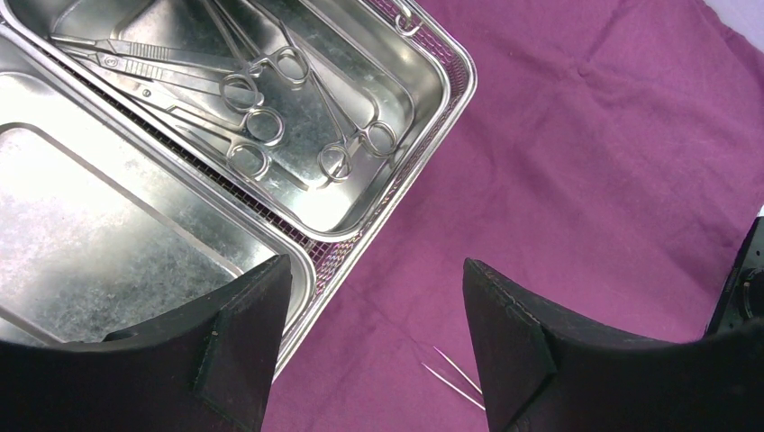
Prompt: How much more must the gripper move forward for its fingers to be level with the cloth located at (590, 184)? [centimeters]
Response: 19.2 cm

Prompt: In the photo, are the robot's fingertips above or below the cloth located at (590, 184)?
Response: below

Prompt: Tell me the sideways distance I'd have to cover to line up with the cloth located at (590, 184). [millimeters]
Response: right: 211 mm

